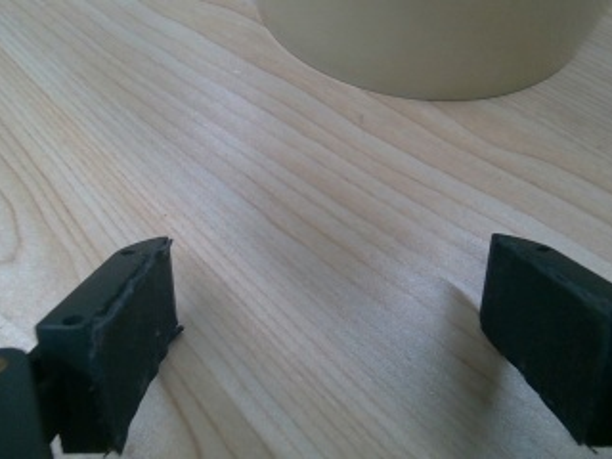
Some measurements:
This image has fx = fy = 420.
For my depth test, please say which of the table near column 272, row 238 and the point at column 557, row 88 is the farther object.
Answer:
the point at column 557, row 88
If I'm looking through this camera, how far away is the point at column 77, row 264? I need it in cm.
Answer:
10.9 centimetres
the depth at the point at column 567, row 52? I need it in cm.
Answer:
14.1 centimetres
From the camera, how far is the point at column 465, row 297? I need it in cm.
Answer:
10.7 centimetres
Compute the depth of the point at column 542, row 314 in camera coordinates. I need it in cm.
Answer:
7.5 centimetres
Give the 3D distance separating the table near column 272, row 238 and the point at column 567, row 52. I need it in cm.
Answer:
11.8 centimetres
